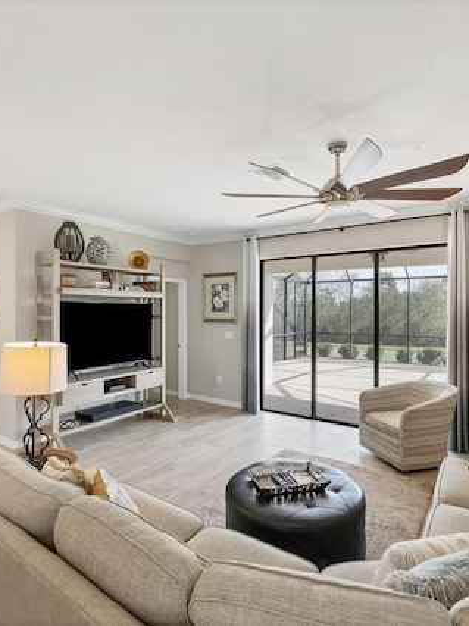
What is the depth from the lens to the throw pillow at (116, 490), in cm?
166.9
